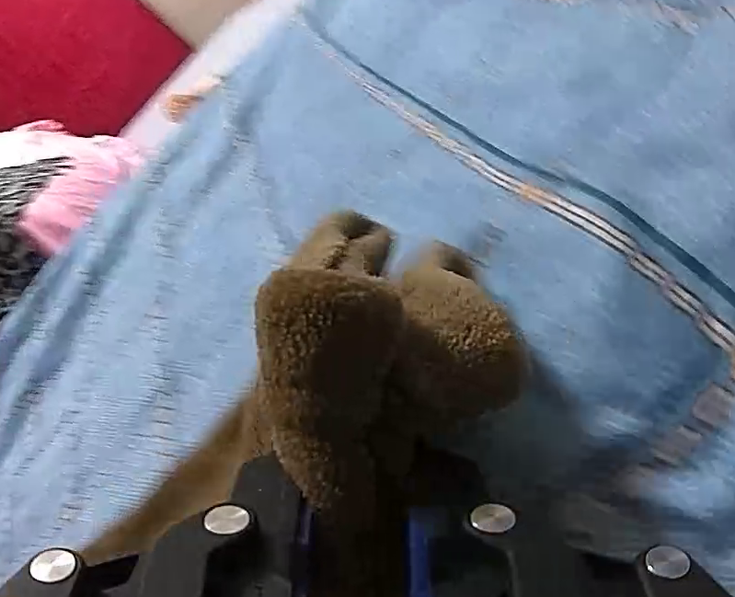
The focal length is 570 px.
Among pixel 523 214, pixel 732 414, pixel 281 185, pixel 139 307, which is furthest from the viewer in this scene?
pixel 139 307

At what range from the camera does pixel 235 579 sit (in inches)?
2.91

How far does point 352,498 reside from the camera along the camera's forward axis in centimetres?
9.4

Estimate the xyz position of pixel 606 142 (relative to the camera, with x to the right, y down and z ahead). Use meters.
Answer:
(0.103, -0.066, 0.221)

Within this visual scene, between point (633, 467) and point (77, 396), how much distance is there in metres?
0.509

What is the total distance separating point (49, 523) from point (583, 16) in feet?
1.803

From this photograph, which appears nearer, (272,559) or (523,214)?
(272,559)

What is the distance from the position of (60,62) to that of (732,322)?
143.65 inches

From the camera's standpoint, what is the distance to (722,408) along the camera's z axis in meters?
0.137

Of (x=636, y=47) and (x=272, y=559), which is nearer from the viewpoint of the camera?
(x=272, y=559)

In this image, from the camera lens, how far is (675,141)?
18.8 cm

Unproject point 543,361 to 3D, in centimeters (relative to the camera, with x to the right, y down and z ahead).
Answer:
(5.8, 2.1, 18.1)

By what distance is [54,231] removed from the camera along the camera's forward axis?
1.088 m

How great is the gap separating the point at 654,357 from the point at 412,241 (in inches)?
6.04

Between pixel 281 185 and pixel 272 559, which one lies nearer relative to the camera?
pixel 272 559

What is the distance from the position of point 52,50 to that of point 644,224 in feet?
11.845

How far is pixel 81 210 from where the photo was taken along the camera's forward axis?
1208 millimetres

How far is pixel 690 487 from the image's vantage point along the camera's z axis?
0.132 meters

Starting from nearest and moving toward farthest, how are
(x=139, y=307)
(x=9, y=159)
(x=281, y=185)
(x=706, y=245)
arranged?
1. (x=706, y=245)
2. (x=281, y=185)
3. (x=139, y=307)
4. (x=9, y=159)

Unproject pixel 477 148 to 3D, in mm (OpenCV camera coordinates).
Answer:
(61, -81, 298)

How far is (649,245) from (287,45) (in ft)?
1.809

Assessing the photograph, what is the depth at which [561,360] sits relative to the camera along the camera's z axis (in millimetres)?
177

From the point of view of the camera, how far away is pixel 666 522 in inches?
5.17
